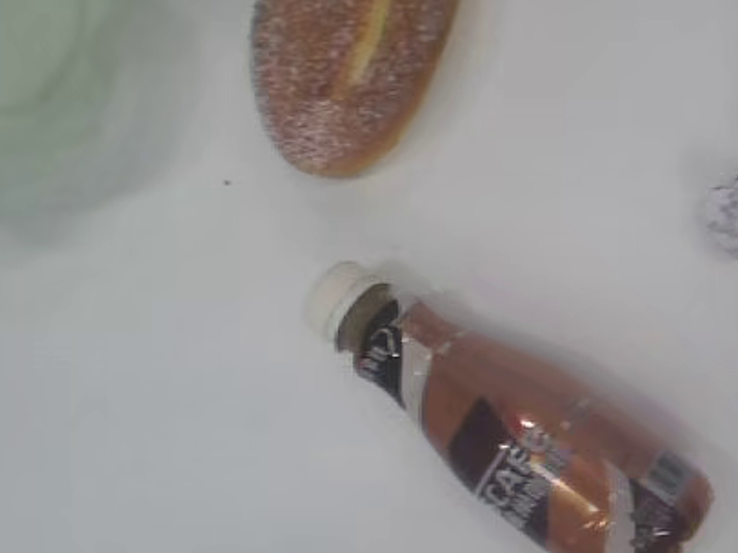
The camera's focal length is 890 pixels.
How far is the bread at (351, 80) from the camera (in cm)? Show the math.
Real span ≈ 6.3 cm
Endpoints: (253, 80), (429, 80)
Span in pixels = 429 - 253 = 176 px
Distance = focal length * real span / span in pixels = 890 * 6.3 / 176 = 31.9 cm
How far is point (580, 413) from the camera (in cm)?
31.9
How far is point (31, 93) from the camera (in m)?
0.405
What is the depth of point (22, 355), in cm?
42.4
